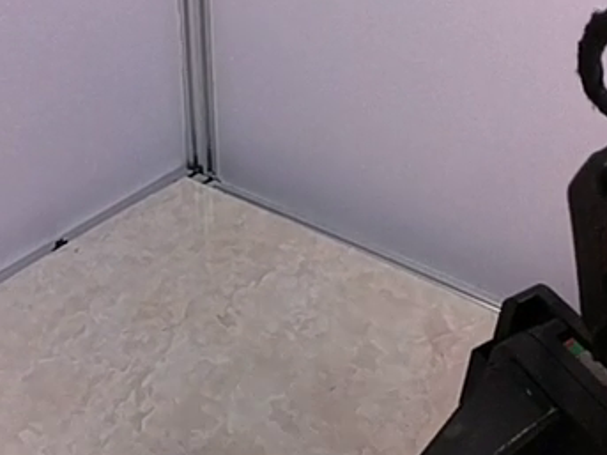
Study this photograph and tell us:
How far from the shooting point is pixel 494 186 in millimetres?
644

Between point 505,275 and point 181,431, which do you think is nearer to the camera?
point 181,431

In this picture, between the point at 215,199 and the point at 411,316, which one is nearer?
the point at 411,316

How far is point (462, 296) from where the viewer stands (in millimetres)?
636

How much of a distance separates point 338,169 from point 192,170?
0.241 m

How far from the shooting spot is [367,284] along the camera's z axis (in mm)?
649

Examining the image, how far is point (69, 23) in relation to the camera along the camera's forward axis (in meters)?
0.643

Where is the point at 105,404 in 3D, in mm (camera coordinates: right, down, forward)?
(-169, 150, 501)

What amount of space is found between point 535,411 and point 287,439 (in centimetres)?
38.0

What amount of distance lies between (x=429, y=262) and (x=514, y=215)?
135 mm

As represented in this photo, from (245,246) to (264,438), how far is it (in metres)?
0.265

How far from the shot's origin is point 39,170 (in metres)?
0.679

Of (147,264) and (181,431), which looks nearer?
(181,431)

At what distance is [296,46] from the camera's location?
723 millimetres

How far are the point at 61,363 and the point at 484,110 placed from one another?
48.1 centimetres

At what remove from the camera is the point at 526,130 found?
593 mm

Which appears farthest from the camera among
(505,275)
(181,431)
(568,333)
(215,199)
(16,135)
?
(215,199)

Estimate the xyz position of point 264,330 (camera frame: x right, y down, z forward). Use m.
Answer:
(-0.037, 0.097, 0.587)

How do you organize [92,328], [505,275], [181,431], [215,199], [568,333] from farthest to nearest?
[215,199], [505,275], [92,328], [181,431], [568,333]

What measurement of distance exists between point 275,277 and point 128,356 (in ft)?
0.594

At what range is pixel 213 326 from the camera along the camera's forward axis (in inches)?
23.14

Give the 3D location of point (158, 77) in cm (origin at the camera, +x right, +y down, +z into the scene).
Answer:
(-18.7, -19.7, 78.5)

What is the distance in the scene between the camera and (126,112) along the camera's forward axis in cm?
75.9
